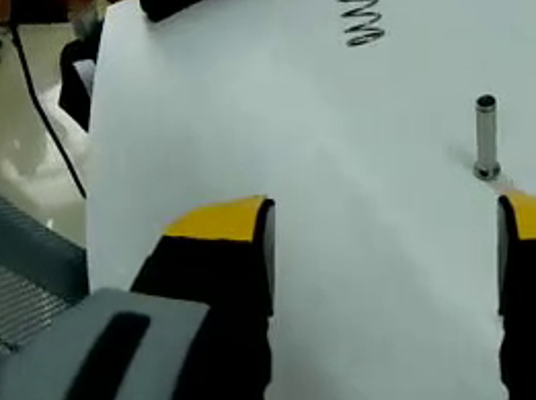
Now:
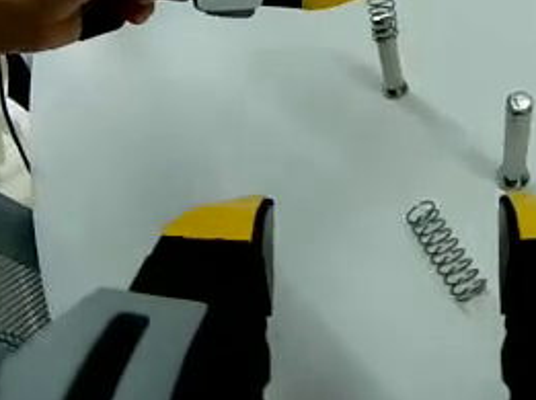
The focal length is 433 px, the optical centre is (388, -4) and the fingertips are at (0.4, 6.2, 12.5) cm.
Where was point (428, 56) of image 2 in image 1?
[519, 131]
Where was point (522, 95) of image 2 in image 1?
out of view
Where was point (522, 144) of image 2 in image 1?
out of view
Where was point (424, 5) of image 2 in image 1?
[515, 76]
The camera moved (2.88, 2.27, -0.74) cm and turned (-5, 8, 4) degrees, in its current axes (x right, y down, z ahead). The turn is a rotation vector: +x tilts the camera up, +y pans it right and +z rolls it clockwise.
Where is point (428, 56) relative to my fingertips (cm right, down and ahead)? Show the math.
Same point in image 1: (519, 131)
Lens distortion: too large to triangulate
Depth by eye ~ 30.3 cm
Right of the camera = (x - centre x) * depth / focal length = (428 - 388) * 30.3 / 433 = 2.8 cm
Down from the camera = (y - centre y) * depth / focal length = (56 - (-4)) * 30.3 / 433 = 4.2 cm
From the fingertips = (right, down, depth) - fingertips = (2.8, 4.2, 30.3) - (0.4, 6.2, 12.5) = (2.4, -2.0, 17.8) cm
If I closed now, would that point be between the fingertips? no
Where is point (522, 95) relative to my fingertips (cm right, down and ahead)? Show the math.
Same point in image 1: out of view, so can't triangulate
Depth by eye ~ 17.6 cm
Right of the camera ~ 5.8 cm
Down from the camera ~ 4.3 cm
From the fingertips = (right, down, depth) - fingertips = (5.8, 4.3, 17.6) - (0.4, 6.2, 12.5) = (5.4, -1.9, 5.1) cm
If I closed now, would that point be between the fingertips? no
